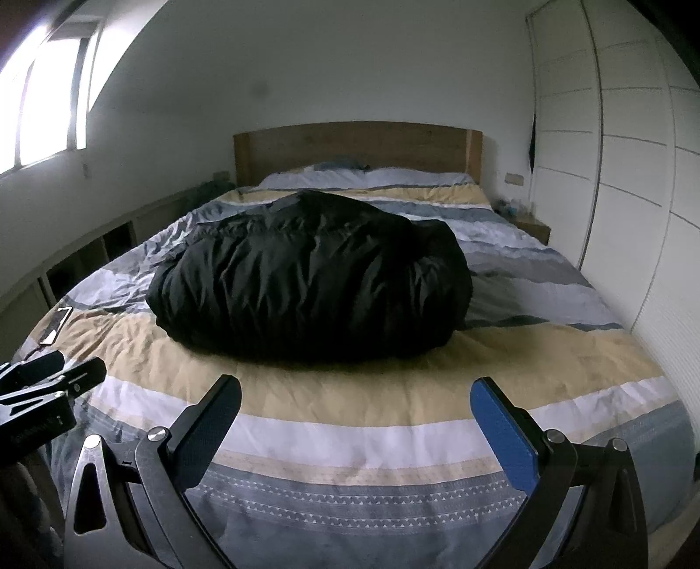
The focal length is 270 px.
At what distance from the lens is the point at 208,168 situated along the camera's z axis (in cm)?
185.6

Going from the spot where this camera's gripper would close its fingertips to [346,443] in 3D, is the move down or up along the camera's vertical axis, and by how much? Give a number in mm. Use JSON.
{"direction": "down", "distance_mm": 110}

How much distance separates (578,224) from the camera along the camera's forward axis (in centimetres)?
122.2

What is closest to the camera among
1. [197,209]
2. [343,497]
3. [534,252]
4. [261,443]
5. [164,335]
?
[343,497]

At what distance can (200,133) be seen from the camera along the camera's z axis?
1668 millimetres

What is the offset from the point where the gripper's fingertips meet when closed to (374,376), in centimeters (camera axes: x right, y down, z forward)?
(2.0, 6.1, 19.0)

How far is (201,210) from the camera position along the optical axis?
3.946 feet

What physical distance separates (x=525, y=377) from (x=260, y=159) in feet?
7.04

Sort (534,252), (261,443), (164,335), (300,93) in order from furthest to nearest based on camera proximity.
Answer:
(300,93), (534,252), (164,335), (261,443)

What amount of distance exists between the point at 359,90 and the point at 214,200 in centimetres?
128.2

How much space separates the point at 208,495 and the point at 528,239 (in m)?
1.17

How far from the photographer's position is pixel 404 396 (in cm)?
29.1

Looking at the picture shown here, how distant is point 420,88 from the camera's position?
1497 millimetres

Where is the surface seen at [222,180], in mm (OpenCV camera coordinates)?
(-1111, -958, 1877)

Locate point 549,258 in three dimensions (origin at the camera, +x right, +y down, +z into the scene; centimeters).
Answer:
(63.2, -12.5, 72.0)

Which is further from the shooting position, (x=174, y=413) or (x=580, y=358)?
(x=580, y=358)

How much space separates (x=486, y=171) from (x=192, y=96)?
8.136 ft

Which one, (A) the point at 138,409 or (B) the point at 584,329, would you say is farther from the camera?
(B) the point at 584,329

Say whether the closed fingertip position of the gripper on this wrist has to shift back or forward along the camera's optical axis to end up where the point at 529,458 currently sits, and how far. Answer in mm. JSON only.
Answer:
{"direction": "back", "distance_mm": 72}

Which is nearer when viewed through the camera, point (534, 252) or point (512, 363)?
point (512, 363)

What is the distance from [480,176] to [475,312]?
171.8 centimetres

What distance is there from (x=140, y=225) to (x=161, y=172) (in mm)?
437

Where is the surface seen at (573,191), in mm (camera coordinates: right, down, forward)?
(1393, -679, 1223)

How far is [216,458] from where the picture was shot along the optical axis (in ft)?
0.70

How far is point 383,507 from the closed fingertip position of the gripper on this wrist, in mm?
153

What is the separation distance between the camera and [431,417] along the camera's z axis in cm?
26.2

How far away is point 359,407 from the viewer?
0.925ft
